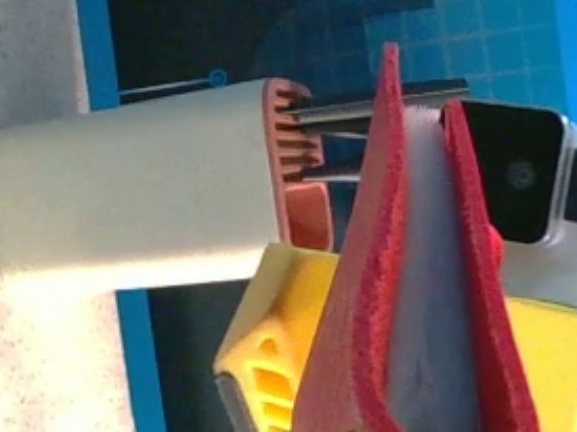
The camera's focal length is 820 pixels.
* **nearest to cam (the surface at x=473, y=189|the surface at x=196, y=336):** surface at x=473, y=189
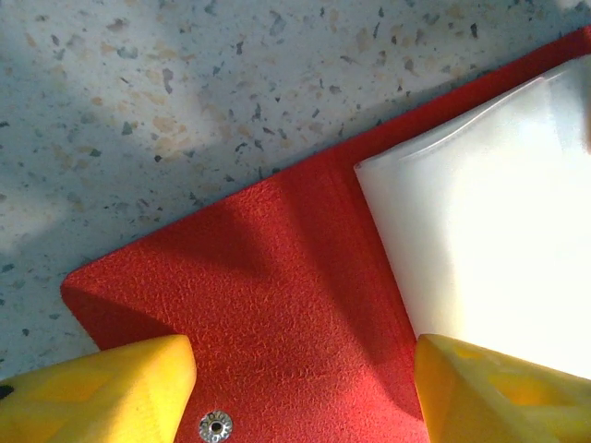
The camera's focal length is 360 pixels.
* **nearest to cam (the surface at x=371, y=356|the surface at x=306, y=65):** surface at x=306, y=65
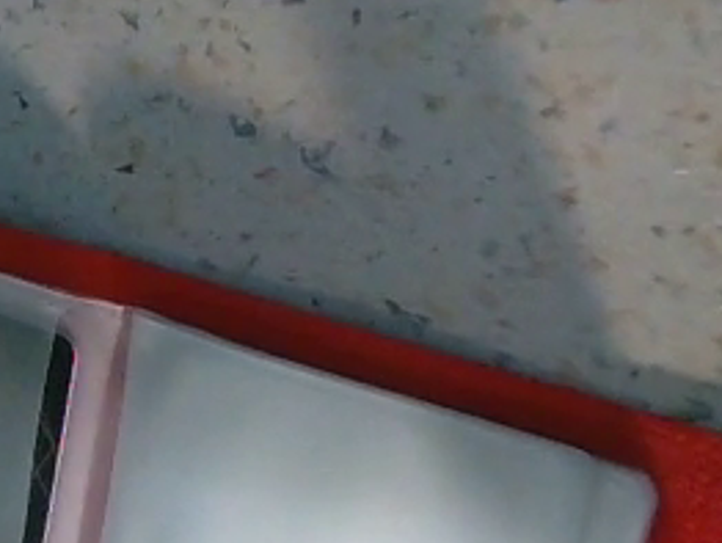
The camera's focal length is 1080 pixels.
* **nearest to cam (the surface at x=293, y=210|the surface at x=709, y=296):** surface at x=709, y=296
